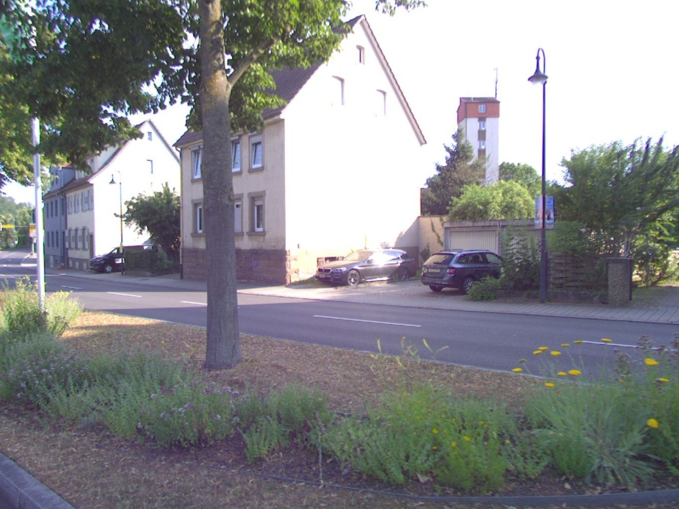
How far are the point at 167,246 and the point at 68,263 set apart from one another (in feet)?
53.8

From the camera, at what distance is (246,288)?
71.6 ft

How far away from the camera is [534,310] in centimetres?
1317

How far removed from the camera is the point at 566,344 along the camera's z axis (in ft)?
27.6

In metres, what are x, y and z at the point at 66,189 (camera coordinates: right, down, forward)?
(-24.84, -5.77, 44.52)

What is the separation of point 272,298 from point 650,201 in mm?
14277

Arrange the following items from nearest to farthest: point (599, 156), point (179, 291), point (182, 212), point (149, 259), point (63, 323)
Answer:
point (63, 323) < point (599, 156) < point (179, 291) < point (182, 212) < point (149, 259)

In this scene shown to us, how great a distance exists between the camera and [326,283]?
2110cm

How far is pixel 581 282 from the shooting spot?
1564cm

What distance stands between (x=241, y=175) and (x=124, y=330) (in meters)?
14.9

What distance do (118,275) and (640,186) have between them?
3306 cm

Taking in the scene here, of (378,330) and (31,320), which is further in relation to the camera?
(378,330)

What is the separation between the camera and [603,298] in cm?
1341

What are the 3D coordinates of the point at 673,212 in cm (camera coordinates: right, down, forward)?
(1192, -147, 1851)

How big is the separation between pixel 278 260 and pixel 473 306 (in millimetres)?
9611

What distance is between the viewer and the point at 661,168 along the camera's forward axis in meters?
17.2

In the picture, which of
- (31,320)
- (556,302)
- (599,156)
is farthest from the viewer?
(599,156)

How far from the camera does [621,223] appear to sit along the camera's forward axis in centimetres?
1508

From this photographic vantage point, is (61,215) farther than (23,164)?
Yes

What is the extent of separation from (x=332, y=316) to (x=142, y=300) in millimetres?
8655

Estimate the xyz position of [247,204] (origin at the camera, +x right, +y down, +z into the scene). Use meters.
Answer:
(-4.27, -2.23, 23.08)

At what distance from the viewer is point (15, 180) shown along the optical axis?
1479 cm
